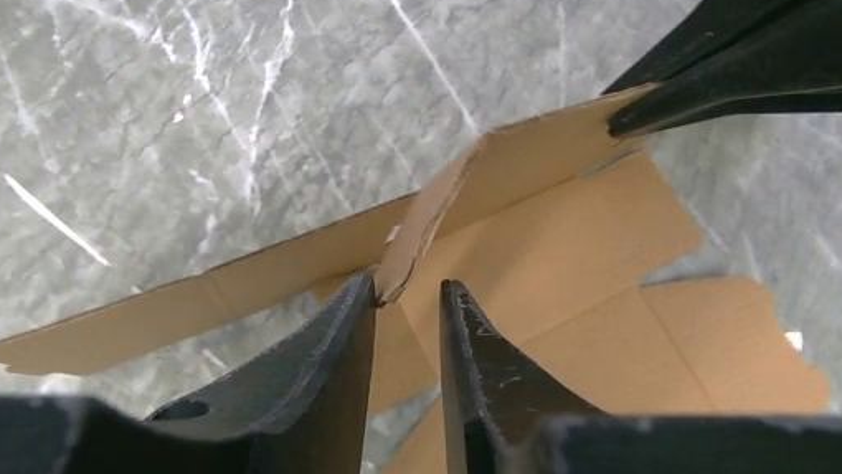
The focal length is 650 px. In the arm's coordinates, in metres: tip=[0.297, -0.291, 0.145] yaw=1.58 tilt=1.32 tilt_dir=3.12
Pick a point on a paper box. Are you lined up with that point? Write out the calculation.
Paper box: at (553, 217)
Going straight down, the gripper lands at: (377, 391)
Error right in the image ≈ 0.078 m
Error up in the image ≈ 0.083 m
Image right, in the arm's axes = (cos(yaw), sin(yaw)) = (cos(1.58), sin(1.58)) = (-0.009, 1.000)
Image up, in the arm's axes = (-sin(yaw), cos(yaw)) = (-1.000, -0.009)
Move = error right * image right + error up * image up = 0.078 * (-0.009, 1.000) + 0.083 * (-1.000, -0.009) = (-0.084, 0.077) m
New position = tip + move = (0.297, -0.291) + (-0.084, 0.077) = (0.213, -0.214) m
Length of the move = sqrt((-0.084)^2 + 0.077^2) = 0.114 m
Lined up (within 0.02 m)? 0.114 >= 0.02, so no
